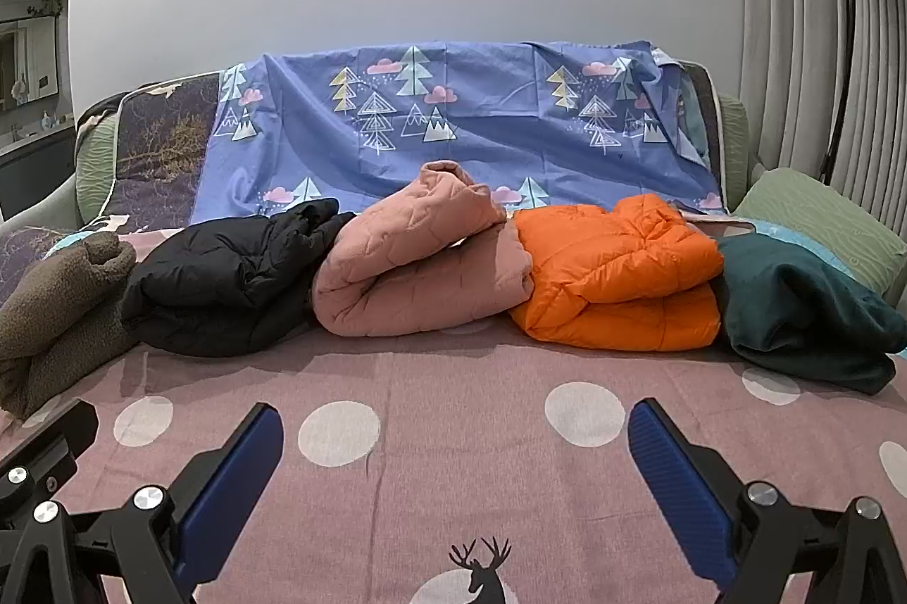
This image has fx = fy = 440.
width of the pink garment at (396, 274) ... 135 millimeters
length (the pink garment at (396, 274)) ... 210 millimeters
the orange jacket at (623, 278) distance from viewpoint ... 370 millimeters
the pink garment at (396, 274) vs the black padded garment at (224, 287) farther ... the pink garment
